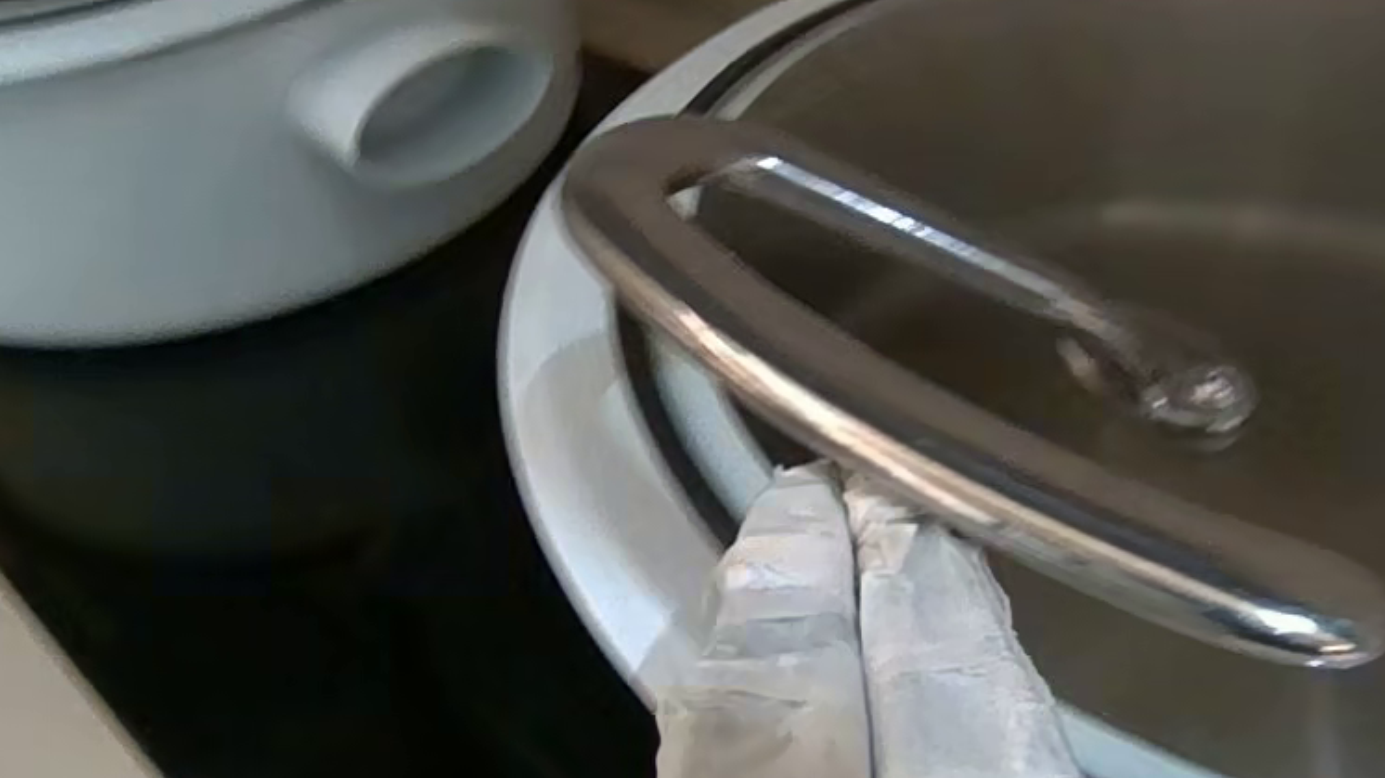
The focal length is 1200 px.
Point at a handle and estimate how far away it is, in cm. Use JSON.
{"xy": [413, 103], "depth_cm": 39.9}
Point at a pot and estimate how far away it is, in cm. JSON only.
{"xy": [123, 112], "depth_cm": 37.0}
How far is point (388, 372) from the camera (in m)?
0.421
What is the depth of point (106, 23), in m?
0.357
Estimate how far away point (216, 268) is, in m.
0.417
